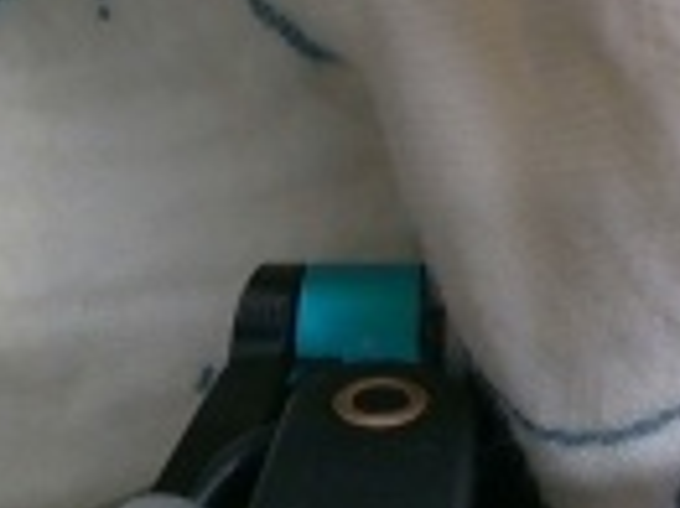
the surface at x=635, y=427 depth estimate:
7.5 centimetres.
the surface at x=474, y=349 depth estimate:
7.8 centimetres.
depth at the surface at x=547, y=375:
7.5 centimetres.
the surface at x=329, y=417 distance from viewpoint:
7.3 centimetres.
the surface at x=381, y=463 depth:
6.8 centimetres.
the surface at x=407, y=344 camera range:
8.4 centimetres.
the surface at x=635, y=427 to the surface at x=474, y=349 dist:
1.2 centimetres.
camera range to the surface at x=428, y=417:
7.3 centimetres.
